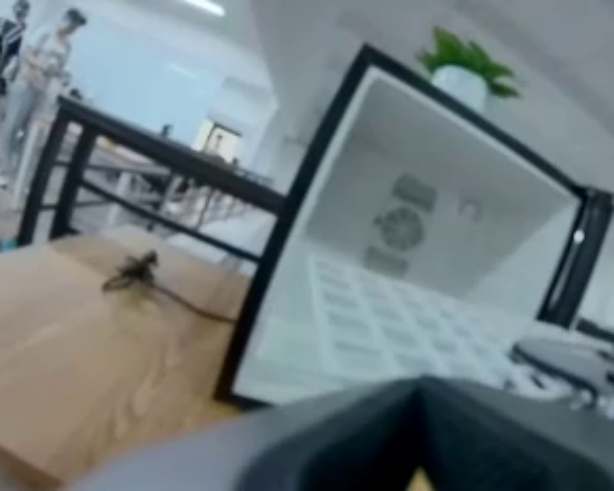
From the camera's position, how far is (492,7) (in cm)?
208.1

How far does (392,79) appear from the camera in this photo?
320 millimetres

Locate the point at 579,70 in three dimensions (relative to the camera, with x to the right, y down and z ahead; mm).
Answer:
(2594, -1784, 2101)

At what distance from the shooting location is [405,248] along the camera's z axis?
55.6cm

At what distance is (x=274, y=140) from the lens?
14.289 feet

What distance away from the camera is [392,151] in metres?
0.526

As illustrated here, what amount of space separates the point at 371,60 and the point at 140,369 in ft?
1.543

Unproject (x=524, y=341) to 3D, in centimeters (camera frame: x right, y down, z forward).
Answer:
(17.0, 8.4, 21.3)

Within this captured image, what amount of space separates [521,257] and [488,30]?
319.9 cm

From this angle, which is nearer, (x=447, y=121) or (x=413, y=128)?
(x=447, y=121)

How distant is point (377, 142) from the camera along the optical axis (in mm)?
519

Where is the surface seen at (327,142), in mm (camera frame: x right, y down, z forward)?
(18, -108, 330)

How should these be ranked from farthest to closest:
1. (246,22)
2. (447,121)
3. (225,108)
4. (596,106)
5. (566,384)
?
(225,108) → (246,22) → (596,106) → (447,121) → (566,384)

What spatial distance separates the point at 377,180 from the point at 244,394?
1.259 feet

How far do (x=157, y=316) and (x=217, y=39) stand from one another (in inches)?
188.10

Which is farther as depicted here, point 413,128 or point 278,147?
point 278,147

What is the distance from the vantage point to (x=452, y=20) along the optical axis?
2.497 m

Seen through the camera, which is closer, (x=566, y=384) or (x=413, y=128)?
(x=566, y=384)

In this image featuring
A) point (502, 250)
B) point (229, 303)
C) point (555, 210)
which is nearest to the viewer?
point (555, 210)

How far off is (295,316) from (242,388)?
0.210 metres

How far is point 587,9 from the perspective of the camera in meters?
1.488

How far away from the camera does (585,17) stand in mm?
1568

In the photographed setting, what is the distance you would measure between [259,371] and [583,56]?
3.568 m
